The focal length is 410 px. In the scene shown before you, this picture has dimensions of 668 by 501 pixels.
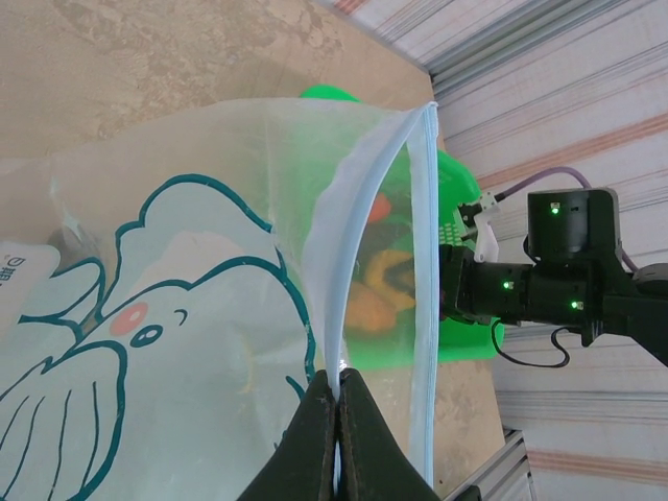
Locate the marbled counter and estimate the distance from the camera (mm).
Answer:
(136,63), 355 mm

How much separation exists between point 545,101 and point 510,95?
6.7cm

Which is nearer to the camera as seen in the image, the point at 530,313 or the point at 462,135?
the point at 530,313

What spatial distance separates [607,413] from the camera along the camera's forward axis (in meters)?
0.66

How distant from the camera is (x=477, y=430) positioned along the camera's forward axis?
2.084 ft

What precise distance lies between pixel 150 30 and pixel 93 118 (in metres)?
0.12

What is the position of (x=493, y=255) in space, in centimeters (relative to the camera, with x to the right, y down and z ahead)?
(17.4, 0.8, 43.2)

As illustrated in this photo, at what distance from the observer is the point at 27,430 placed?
0.684 feet

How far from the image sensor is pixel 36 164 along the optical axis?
283 mm

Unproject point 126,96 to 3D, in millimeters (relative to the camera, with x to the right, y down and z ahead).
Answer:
(-173, -129, 343)

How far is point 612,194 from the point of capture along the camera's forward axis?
330mm

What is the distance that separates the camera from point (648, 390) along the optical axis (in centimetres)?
62.5

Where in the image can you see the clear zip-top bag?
(157,313)

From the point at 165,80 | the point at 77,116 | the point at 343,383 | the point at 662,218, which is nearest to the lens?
the point at 343,383

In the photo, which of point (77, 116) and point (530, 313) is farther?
point (530, 313)

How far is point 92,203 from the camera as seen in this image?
295 mm

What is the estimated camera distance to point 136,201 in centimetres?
29.7

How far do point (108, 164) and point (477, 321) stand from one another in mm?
374

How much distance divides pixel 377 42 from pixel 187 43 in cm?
39.5
